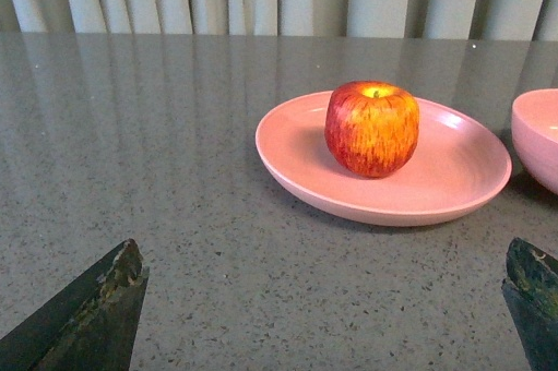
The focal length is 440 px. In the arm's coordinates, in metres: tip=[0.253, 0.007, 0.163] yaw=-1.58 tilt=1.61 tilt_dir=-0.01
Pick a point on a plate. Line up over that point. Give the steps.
Plate: at (452, 186)
Going straight down, the gripper lands: below the picture
Offset right in the picture ≈ 0.128 m
Offset up in the picture ≈ 0.200 m
Picture right, in the arm's axes = (cos(yaw), sin(yaw)) = (cos(-1.58), sin(-1.58)) = (-0.009, -1.000)
Picture up, in the arm's axes = (-sin(yaw), cos(yaw)) = (1.000, -0.009)
Move = offset right × picture right + offset up × picture up = 0.128 × (-0.009, -1.000) + 0.200 × (1.000, -0.009) = (0.199, -0.130) m
New position = tip + move = (0.253, 0.007) + (0.199, -0.130) = (0.452, -0.123) m
Length of the move = √(0.199² + (-0.130)²) = 0.238 m
Lined up before moving (within 0.02 m)? 0.238 ≥ 0.02, so no
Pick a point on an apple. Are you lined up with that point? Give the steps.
Apple: at (371, 129)
Going straight down, the gripper lands: below the picture
Offset right in the picture ≈ 0.058 m
Offset up in the picture ≈ 0.195 m
Picture right, in the arm's axes = (cos(yaw), sin(yaw)) = (cos(-1.58), sin(-1.58)) = (-0.009, -1.000)
Picture up, in the arm's axes = (-sin(yaw), cos(yaw)) = (1.000, -0.009)
Move = offset right × picture right + offset up × picture up = 0.058 × (-0.009, -1.000) + 0.195 × (1.000, -0.009) = (0.194, -0.060) m
New position = tip + move = (0.253, 0.007) + (0.194, -0.060) = (0.447, -0.053) m
Length of the move = √(0.194² + (-0.060)²) = 0.203 m
Lined up (within 0.02 m)? 0.203 ≥ 0.02, so no
